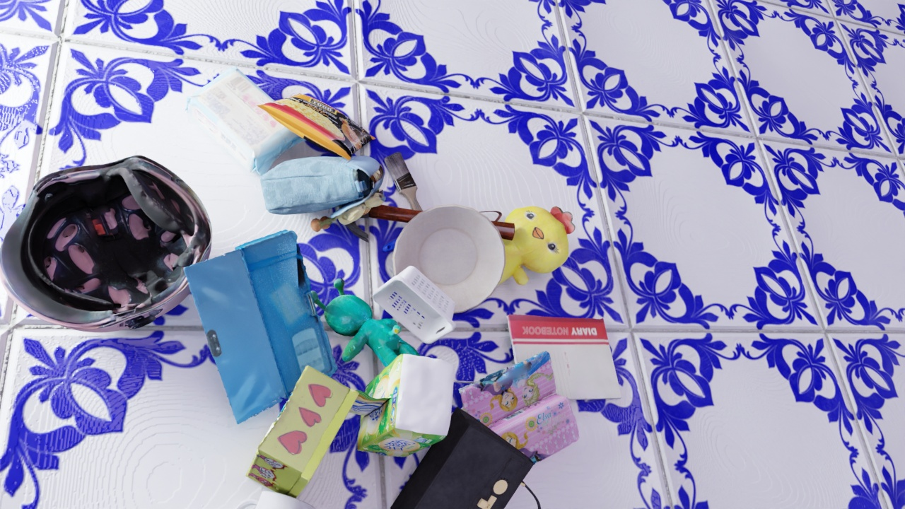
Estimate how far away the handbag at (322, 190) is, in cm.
104.7
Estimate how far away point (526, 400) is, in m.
1.001
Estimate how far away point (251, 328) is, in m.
0.895
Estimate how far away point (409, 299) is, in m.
1.024
